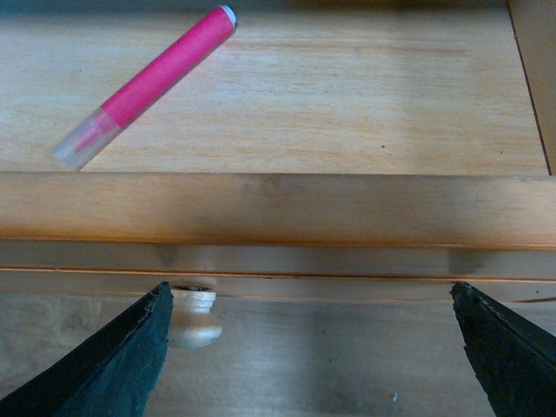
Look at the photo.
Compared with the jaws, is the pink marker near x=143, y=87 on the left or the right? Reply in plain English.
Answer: Compared with the jaws, the pink marker near x=143, y=87 is off to the left.
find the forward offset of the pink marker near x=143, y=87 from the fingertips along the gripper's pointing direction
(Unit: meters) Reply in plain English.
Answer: The pink marker near x=143, y=87 lies ahead of the gripper tips, along the gripper axis, by 0.12 meters.
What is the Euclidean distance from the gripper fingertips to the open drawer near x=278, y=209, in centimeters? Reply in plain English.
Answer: Distance from the claw tips to the open drawer near x=278, y=209 is estimated at 4 centimeters.
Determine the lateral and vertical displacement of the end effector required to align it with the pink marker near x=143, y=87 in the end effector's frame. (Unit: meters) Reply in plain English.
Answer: In the gripper's own frame, pointing the fingers straight at the pink marker near x=143, y=87 calls for a shift of 0.08 meters to the left and 0.03 meters up.
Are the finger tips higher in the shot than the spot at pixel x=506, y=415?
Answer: Yes.
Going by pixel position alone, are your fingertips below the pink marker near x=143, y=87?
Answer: Yes.
